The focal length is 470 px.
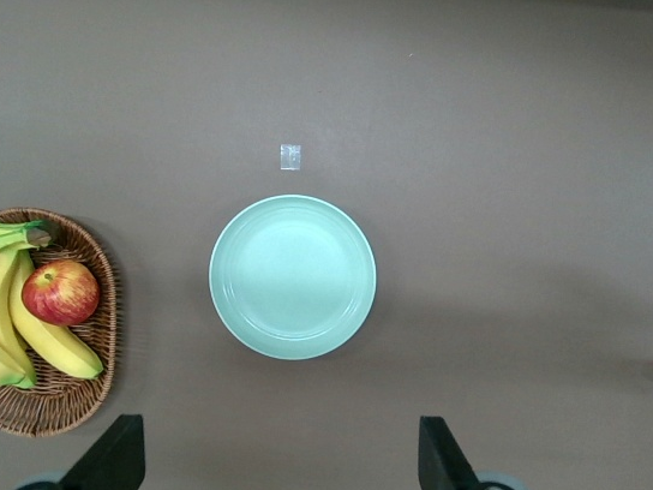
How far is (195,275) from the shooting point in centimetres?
57.2

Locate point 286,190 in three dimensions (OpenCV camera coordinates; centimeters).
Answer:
(-4.9, -6.6, 56.5)

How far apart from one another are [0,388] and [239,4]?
55.6 cm

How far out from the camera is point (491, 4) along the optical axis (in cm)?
54.8

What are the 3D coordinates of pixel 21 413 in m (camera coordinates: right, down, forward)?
(-0.382, 0.211, 0.562)

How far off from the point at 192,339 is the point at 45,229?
0.693ft

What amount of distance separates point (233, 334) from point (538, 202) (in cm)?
40.6

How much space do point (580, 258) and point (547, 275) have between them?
44 mm

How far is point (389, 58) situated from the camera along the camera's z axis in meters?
0.552

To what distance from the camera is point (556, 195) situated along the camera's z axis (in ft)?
1.870

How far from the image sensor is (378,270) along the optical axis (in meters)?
0.575

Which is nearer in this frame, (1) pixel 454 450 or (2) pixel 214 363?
(1) pixel 454 450

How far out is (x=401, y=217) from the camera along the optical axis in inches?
22.43

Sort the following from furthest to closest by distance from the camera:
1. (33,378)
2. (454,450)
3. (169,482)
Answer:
(169,482) > (33,378) > (454,450)

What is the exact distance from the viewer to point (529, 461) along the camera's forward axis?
0.601m

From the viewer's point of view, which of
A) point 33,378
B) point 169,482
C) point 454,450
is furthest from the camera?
point 169,482

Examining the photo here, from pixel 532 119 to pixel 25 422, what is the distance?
72.0 centimetres

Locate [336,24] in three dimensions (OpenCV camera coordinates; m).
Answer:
(0.012, -0.259, 0.547)

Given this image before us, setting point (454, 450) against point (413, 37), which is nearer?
point (454, 450)

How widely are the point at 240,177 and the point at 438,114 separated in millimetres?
248

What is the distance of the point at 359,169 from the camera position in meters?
0.564

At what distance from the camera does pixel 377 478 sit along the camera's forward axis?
1.968ft

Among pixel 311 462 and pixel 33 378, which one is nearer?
pixel 33 378
